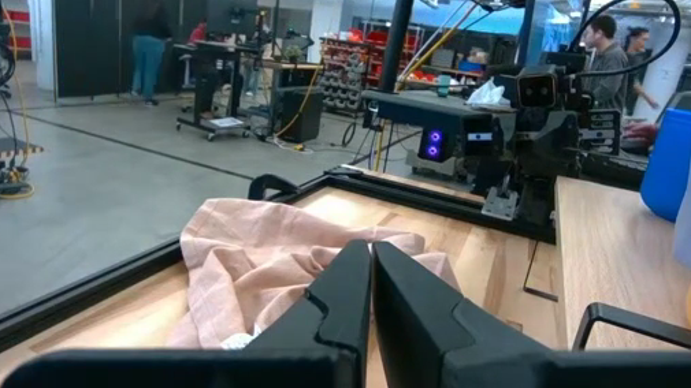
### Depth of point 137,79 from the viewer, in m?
4.13 m.

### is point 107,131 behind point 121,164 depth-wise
Yep.

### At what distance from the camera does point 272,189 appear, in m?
0.76 m.

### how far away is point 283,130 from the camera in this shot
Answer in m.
3.93 m.

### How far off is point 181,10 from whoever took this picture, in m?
4.27 m.

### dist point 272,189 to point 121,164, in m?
2.28 m.

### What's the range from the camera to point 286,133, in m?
3.95 m.

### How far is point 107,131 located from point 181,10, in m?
1.69 m.

